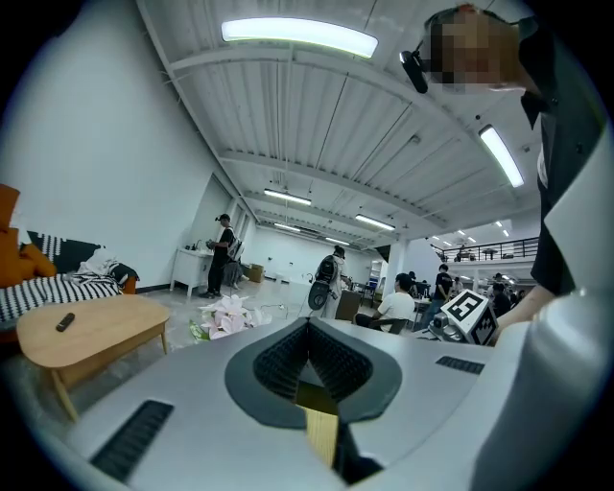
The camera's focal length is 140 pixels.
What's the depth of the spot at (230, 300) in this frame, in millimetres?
approximately 308 mm
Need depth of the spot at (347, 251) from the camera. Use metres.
approximately 5.095 m
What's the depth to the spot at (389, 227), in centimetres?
approximately 362.2 cm
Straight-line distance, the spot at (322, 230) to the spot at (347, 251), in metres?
approximately 1.188 m
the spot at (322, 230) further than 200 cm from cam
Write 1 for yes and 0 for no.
1
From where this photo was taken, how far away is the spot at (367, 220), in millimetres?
approximately 3552 mm
